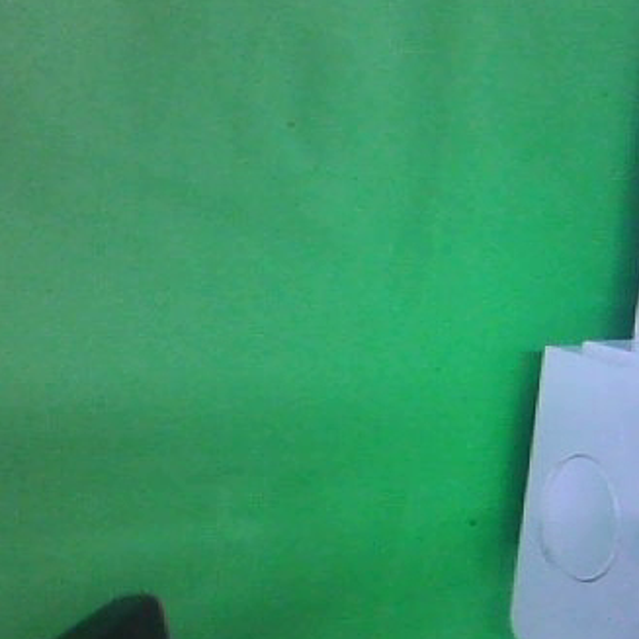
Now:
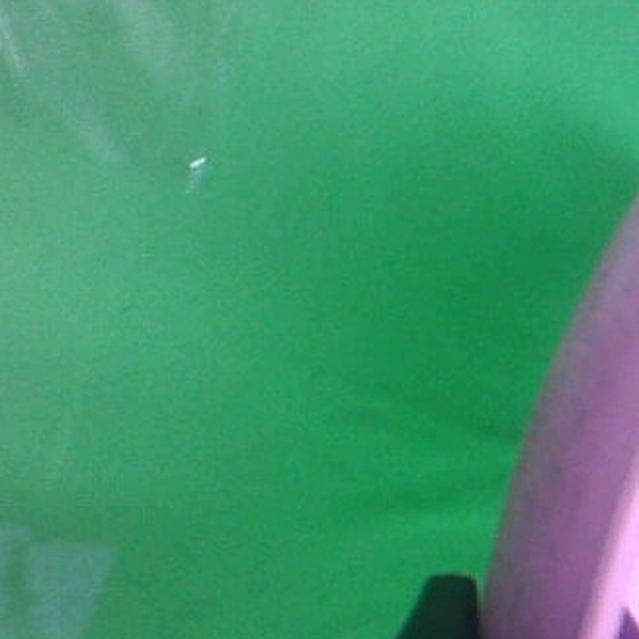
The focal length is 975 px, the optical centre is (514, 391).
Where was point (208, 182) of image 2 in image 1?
out of view
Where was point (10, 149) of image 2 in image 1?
out of view
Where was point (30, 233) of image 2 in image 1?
out of view
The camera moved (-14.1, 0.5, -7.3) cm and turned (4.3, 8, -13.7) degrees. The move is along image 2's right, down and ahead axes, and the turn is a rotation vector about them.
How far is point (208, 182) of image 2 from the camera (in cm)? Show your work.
Match in image 1: out of view, so can't triangulate
Depth ≈ 21.7 cm
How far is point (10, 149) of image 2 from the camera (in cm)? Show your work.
Match in image 1: out of view, so can't triangulate
Depth ≈ 19.3 cm
